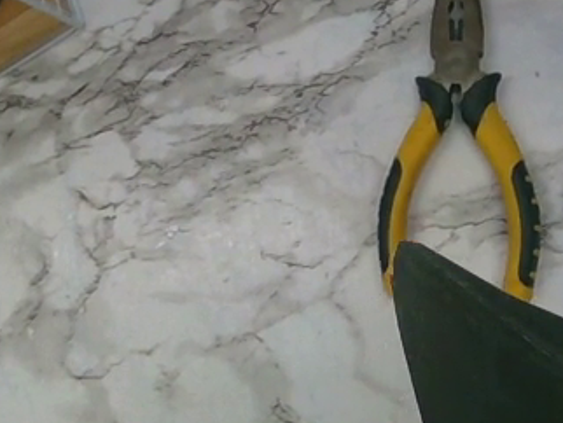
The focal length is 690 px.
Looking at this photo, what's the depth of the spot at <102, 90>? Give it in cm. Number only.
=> 36.5
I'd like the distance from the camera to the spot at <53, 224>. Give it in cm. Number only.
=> 36.9
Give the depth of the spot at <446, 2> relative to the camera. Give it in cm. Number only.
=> 30.2
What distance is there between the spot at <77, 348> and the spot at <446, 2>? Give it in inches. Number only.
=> 9.8
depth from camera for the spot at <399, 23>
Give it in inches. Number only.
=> 12.5
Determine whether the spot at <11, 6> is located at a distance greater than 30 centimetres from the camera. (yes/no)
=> yes
